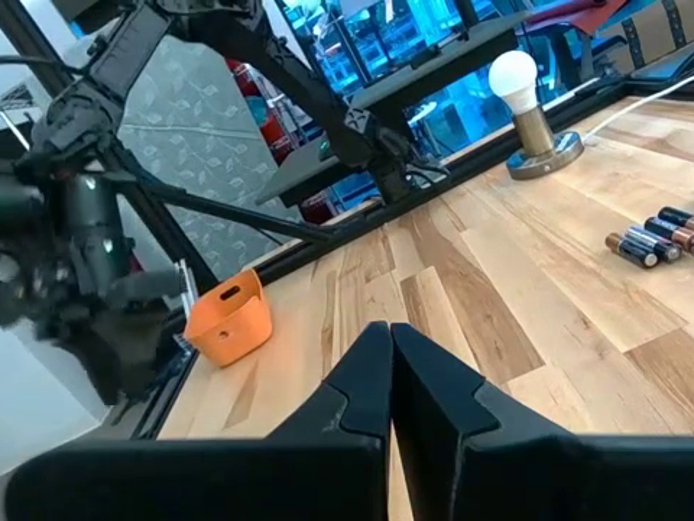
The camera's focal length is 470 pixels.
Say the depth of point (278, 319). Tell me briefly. Along the camera's viewing axis, point (278, 319) is 65.4 centimetres out.
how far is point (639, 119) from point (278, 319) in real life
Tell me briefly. Taking depth into account, point (278, 319) and point (639, 119) are 54.9 centimetres apart.
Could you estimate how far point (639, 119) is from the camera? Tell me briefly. The camera is separated from point (639, 119) by 61.0 centimetres.
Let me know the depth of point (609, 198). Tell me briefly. Point (609, 198) is at a depth of 47.9 centimetres.
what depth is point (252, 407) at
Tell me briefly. Point (252, 407) has a depth from the camera of 48.6 centimetres.
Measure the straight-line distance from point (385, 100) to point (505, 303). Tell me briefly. Measured in 3D, the distance from point (385, 100) to point (505, 303) is 83.2 centimetres.
